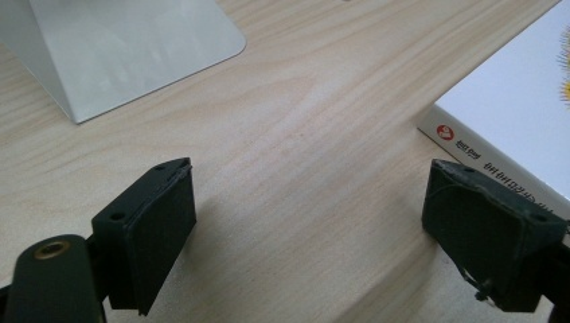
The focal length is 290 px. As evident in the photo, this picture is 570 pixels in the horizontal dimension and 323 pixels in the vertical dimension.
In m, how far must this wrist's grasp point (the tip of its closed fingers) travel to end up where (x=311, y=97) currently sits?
0.038

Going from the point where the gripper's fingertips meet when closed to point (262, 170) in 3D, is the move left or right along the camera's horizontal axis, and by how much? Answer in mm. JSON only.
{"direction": "left", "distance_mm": 18}

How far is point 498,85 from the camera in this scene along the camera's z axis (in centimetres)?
10.9

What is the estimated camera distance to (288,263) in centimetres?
9.4

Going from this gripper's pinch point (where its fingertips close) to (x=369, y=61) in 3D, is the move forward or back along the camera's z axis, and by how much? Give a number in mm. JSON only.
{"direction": "forward", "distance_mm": 24}

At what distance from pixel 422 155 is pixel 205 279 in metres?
0.091

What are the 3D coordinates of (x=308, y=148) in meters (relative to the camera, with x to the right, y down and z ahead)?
(0.009, -0.005, 0.115)

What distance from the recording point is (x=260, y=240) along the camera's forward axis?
98 millimetres

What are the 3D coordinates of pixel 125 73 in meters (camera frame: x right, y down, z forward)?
(-0.074, -0.041, 0.135)

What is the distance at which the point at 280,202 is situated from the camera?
10.4 cm

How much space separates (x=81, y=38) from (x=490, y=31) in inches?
8.18

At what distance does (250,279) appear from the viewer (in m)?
0.092

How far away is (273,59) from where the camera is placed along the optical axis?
0.139 metres

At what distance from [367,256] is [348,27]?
11.4cm

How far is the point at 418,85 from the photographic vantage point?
130 millimetres

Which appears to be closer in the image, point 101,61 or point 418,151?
point 418,151

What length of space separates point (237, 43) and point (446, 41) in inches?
4.10

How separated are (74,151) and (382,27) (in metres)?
0.153

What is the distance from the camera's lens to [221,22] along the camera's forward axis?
152mm

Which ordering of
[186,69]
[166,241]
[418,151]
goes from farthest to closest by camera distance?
[186,69], [418,151], [166,241]

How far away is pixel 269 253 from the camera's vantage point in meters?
0.096

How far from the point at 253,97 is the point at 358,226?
2.73 inches

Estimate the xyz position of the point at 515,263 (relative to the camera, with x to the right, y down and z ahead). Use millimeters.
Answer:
(49, 21, 61)

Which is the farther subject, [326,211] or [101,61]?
[101,61]

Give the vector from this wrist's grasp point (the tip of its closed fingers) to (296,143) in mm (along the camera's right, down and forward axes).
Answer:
(-5, -15, 3)

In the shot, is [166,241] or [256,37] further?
[256,37]

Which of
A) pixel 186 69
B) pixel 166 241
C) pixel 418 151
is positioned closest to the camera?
pixel 166 241
